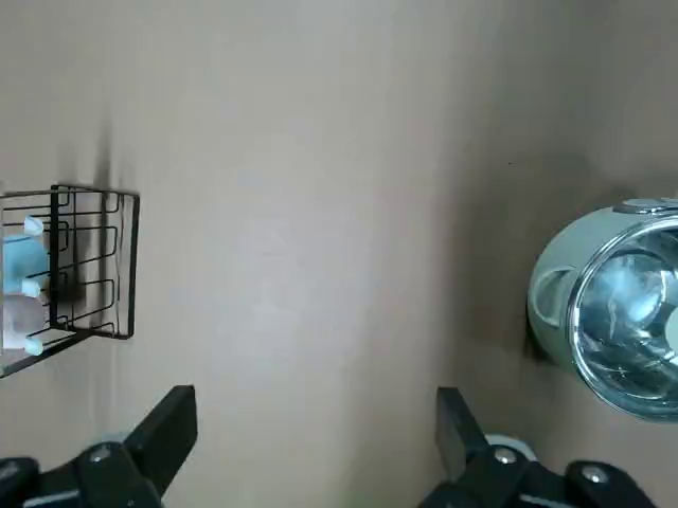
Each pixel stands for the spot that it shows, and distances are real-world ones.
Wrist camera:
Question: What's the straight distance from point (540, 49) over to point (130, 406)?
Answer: It comes to 816 mm.

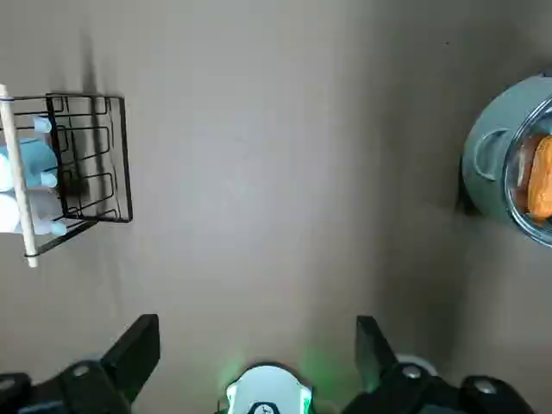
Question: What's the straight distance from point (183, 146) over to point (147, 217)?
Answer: It comes to 158 mm.

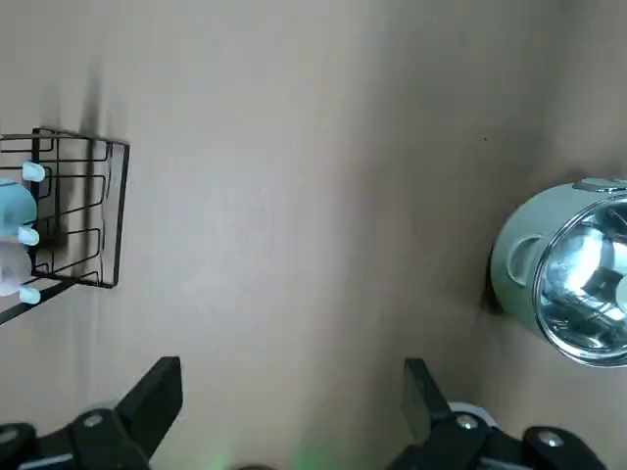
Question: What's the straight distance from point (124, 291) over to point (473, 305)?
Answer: It comes to 578 mm.

